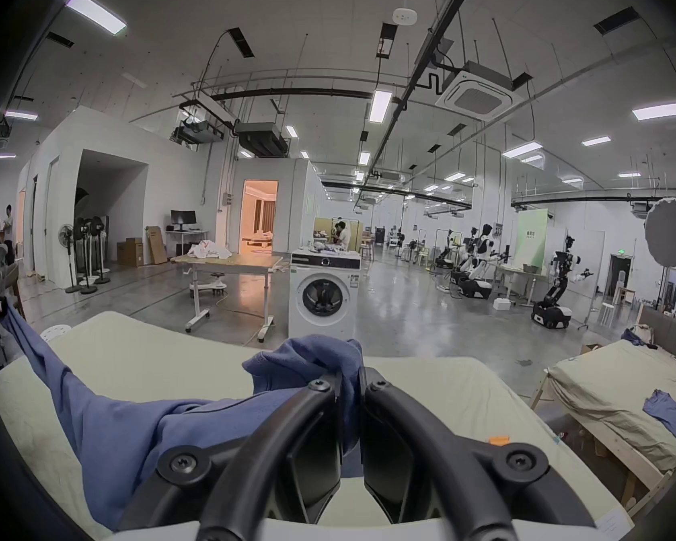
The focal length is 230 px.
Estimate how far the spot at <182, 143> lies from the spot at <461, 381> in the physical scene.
approximately 763.6 cm
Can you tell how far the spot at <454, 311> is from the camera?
approximately 333.7 cm
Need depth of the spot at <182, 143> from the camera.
approximately 491.2 cm
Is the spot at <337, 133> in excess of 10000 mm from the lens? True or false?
false
